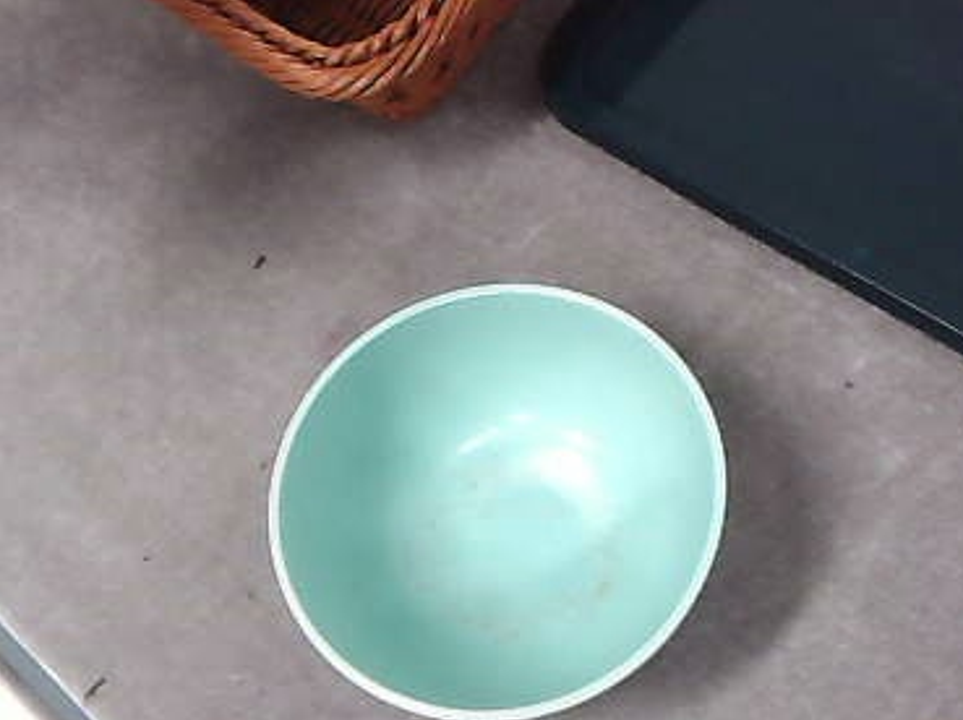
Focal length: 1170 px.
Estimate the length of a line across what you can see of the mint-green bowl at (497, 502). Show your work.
True size ≈ 12.0 cm
Opposite edges: (270, 503), (724, 503)
Apparent size = 724 - 270 = 454 px
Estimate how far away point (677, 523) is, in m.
0.32
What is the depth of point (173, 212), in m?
0.44
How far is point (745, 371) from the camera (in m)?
0.35
